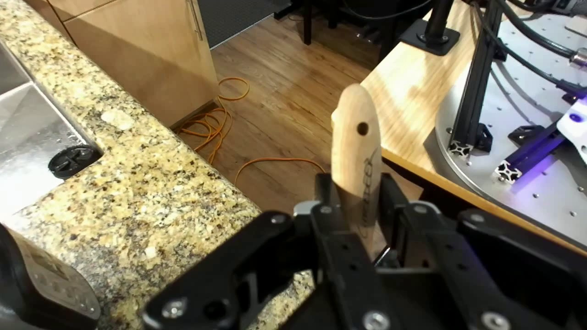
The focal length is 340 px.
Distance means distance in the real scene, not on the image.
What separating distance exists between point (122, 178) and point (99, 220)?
0.07 metres

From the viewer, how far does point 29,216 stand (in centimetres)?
44.2

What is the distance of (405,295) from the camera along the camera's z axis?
0.09 m

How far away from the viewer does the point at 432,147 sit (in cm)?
44.9

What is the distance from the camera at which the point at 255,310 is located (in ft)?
0.33

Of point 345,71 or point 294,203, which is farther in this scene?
point 345,71

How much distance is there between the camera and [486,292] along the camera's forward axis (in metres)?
0.08

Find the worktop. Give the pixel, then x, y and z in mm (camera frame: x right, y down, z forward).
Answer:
(183,206), at (-148, 55, 445)

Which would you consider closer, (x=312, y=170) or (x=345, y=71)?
(x=312, y=170)

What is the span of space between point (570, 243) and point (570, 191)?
0.213ft

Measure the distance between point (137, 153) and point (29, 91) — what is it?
21.42 inches

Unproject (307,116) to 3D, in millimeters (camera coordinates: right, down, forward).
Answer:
(58, -253, 1720)

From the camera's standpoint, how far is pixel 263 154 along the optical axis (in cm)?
157.7

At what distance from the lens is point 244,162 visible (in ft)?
5.10

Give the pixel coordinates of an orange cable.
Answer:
[273, 159]

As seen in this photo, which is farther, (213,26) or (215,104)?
(213,26)

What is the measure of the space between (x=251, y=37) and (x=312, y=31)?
1.291 ft

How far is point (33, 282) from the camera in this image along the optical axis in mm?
235

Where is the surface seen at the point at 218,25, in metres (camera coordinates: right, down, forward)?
(-0.487, -0.879, 2.114)
